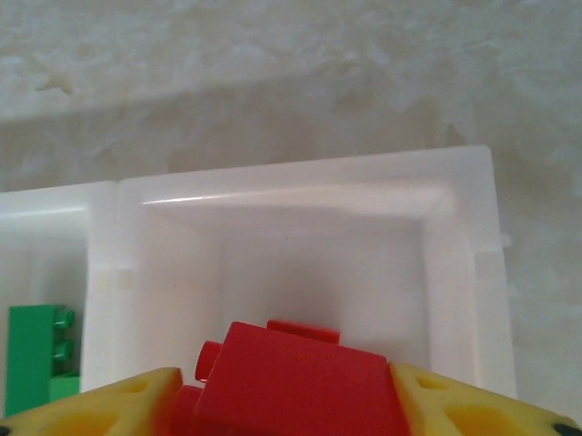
For the fingers to point straight at the red lego seen at [297, 383], how much horizontal and vertical travel is needed? 0.1 inches right, 0.4 inches up.
